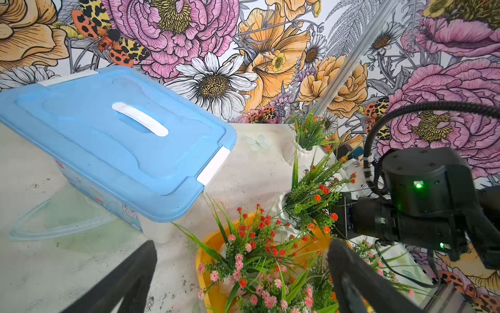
how much distance between gripper fingers and the blue-lidded box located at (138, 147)
Reply in plain English.
Answer:
Close to 25.8 cm.
Which way, and how far, should the hand shift sideways to be centered on the white handle located at (122, 108)? Reply in plain English.
Answer:
Roughly 22.4 cm to the left.
how far forward must the claw go to be level with the white handle located at (122, 108)
Reply in plain English.
Answer:
Looks like 25.9 cm.
